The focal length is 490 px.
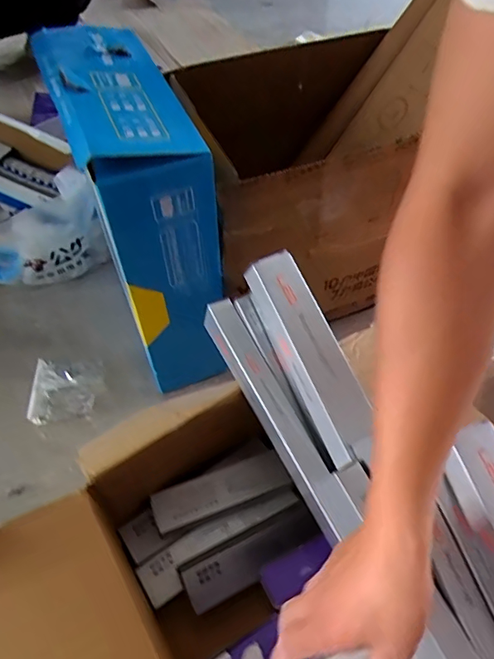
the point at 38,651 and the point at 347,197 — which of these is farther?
the point at 347,197

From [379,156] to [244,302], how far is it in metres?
0.279

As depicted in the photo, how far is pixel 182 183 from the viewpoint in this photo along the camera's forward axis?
1.733 feet

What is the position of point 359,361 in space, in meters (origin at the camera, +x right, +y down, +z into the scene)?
(0.150, 0.043, 0.655)

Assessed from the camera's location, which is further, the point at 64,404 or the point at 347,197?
the point at 64,404

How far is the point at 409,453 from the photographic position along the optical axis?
33.7 centimetres

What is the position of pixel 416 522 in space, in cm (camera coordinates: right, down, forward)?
(11.7, 13.3, 33.8)

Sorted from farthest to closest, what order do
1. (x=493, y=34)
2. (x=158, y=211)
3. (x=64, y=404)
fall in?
(x=64, y=404) → (x=158, y=211) → (x=493, y=34)

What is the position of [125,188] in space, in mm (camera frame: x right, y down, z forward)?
(-123, -142, 498)

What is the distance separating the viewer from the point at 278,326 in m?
0.550

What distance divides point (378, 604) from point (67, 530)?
0.303 metres

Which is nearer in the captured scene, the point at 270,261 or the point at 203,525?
the point at 270,261

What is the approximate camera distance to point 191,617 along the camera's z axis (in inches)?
23.69

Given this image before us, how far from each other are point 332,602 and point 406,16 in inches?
34.35

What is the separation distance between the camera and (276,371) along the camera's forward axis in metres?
0.578

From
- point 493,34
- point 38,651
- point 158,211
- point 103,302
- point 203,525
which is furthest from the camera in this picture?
point 103,302

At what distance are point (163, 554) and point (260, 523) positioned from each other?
0.438 feet

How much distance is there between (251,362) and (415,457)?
271mm

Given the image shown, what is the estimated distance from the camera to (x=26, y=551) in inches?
18.37

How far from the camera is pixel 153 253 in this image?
23.18 inches

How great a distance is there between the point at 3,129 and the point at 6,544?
717 millimetres

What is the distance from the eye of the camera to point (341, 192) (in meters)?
0.678

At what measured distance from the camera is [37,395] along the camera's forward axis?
802 millimetres
